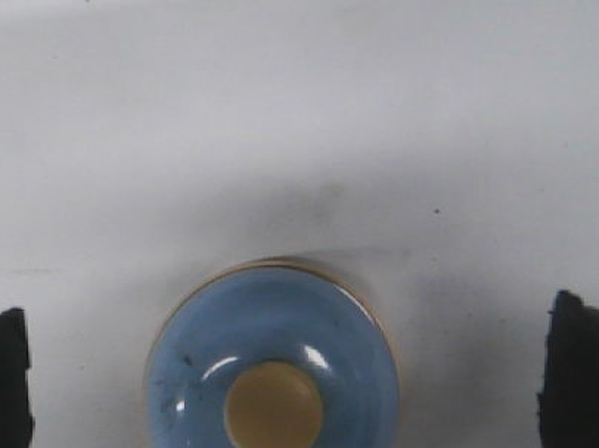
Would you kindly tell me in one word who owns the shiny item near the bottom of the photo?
Unknown
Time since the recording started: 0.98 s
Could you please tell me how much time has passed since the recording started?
The recording started 0.98 s ago.
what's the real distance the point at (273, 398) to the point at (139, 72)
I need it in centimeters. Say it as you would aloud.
Ten centimetres.
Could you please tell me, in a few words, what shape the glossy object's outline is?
It is round.
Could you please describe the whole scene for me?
A round, glossy blue object with a tan circle in its middle and a brownish rim sits on a pale, slightly marked surface. Dark gripper parts are visible at the left and right edges of the photo.
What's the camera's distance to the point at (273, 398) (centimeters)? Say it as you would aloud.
Fifteen centimetres.
